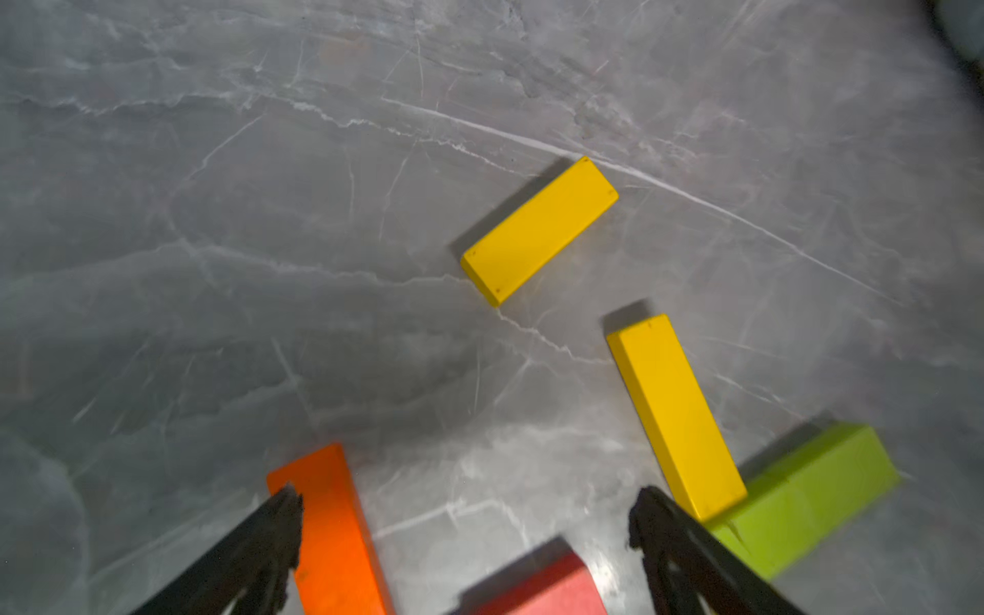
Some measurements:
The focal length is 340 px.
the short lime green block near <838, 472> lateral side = right
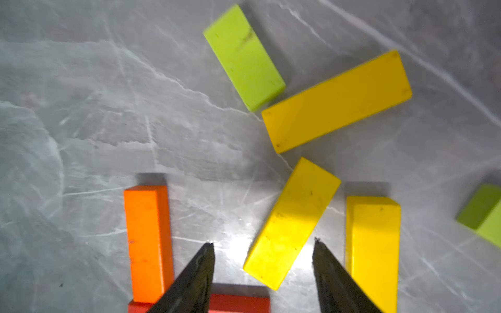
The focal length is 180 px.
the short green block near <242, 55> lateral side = left
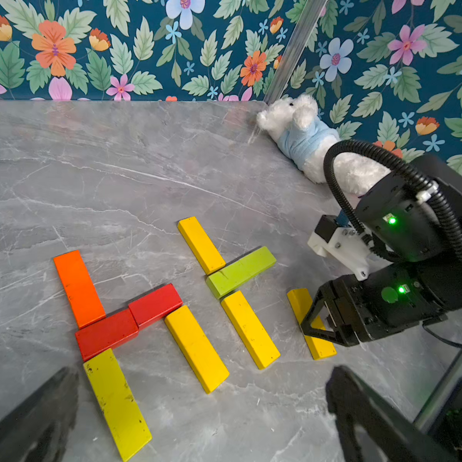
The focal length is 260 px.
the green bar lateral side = right
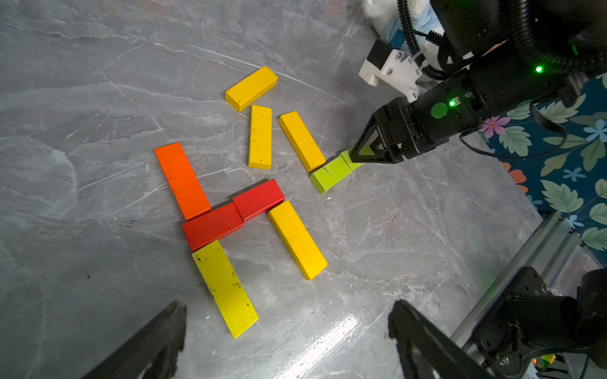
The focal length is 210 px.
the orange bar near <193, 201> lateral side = left
